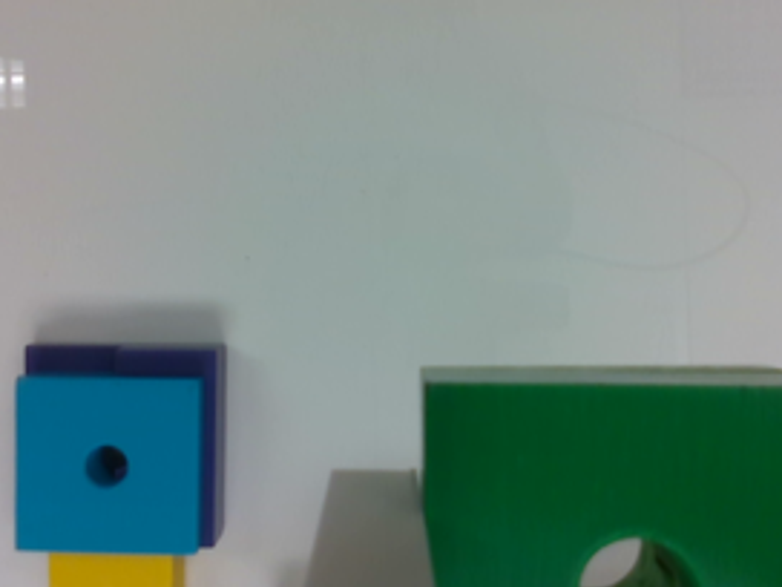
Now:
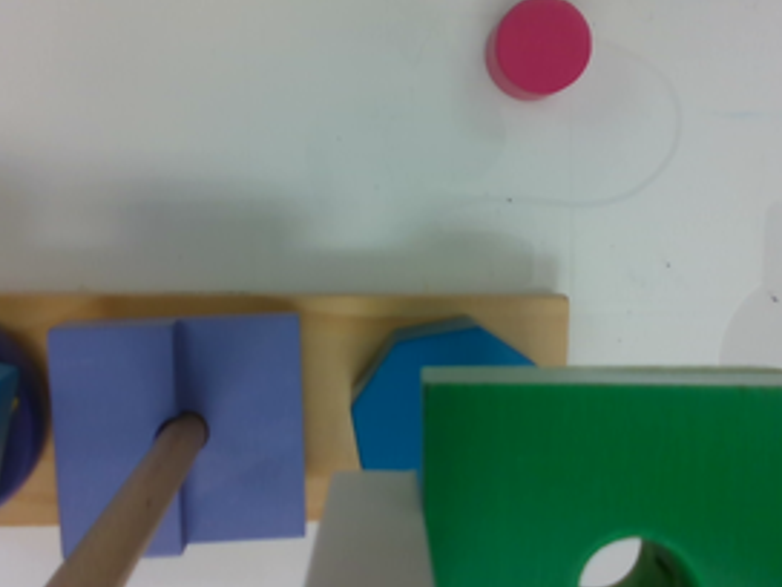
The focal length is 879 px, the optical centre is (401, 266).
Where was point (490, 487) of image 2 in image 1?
moved
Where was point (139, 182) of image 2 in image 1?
hidden
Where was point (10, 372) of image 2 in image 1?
out of view
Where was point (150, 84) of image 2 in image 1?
hidden
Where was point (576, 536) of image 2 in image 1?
on the gripper
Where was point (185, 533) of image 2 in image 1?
out of view
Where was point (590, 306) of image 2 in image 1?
out of view
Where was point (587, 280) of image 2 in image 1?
out of view
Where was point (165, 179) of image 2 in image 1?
hidden
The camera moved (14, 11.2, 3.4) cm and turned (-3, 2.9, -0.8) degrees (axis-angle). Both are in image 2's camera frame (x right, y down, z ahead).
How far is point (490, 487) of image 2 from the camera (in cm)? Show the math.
Match in image 1: it moved, so can't triangulate
Estimated depth ≈ 10.7 cm
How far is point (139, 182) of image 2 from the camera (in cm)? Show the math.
Match in image 1: hidden, so can't triangulate
Estimated depth ≈ 34.0 cm
